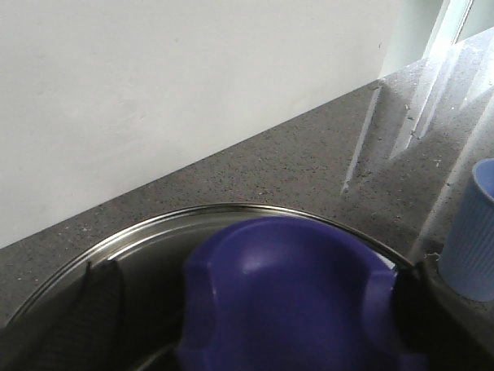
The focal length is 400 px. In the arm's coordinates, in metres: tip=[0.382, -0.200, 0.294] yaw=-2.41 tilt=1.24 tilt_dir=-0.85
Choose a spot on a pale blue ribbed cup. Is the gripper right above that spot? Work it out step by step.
Pale blue ribbed cup: at (480, 261)
Going straight down, the gripper lands at: (259, 293)
Error right in the image ≈ 0.189 m
Error up in the image ≈ 0.140 m
Image right, in the arm's axes = (cos(yaw), sin(yaw)) = (cos(-2.41), sin(-2.41)) = (-0.744, -0.668)
Image up, in the arm's axes = (-sin(yaw), cos(yaw)) = (0.668, -0.744)
Move = error right · image right + error up · image up = 0.189 · (-0.744, -0.668) + 0.140 · (0.668, -0.744) = (-0.047, -0.230) m
Target = tip + move = (0.382, -0.200) + (-0.047, -0.230) = (0.335, -0.430) m
Distance to move = √((-0.047)² + (-0.230)²) = 0.235 m
Lined up (within 0.02 m)? 0.235 ≥ 0.02, so no
